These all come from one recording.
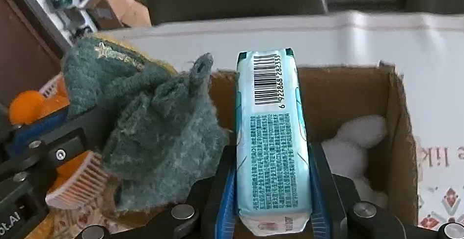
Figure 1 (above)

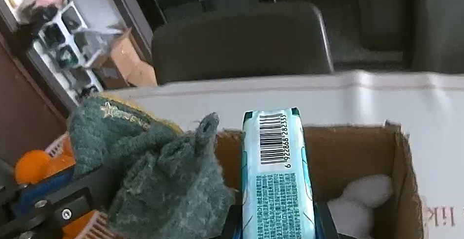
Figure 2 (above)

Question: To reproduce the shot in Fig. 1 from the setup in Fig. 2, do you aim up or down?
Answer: down

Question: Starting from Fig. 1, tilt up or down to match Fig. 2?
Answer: up

